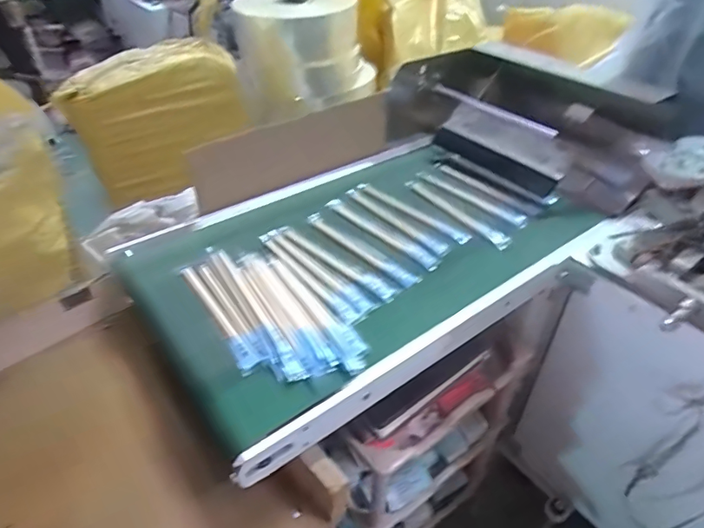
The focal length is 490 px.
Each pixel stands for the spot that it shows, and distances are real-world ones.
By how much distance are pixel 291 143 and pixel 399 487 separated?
72.2 cm

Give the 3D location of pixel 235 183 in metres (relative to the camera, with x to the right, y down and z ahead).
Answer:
(-0.280, -0.193, 1.168)

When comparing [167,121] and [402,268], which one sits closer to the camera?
[402,268]

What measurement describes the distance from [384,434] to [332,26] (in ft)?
4.262

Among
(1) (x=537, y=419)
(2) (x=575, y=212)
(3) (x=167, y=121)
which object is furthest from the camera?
(3) (x=167, y=121)

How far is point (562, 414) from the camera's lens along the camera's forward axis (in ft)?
2.960

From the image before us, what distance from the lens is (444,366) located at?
25.78 inches

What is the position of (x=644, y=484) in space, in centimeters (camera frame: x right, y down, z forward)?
(44.6, 33.6, 75.9)

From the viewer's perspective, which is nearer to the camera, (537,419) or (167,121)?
(537,419)

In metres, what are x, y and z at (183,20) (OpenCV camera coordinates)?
(-0.729, -1.054, 2.095)

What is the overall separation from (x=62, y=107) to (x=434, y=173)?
0.807m

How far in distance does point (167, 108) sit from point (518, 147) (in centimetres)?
83.5

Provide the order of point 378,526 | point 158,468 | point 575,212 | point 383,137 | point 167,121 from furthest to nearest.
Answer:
point 167,121 > point 383,137 > point 575,212 > point 378,526 > point 158,468

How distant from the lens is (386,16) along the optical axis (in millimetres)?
1800

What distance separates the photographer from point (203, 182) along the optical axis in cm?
117.5

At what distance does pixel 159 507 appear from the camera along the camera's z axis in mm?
555

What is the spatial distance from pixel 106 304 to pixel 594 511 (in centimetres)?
93.1

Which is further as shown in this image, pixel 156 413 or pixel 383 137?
pixel 383 137

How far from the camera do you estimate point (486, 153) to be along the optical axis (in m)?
0.883

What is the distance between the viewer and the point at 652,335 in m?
0.707

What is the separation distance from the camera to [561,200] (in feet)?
2.768

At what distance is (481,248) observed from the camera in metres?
0.754

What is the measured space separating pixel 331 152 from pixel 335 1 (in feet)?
2.265
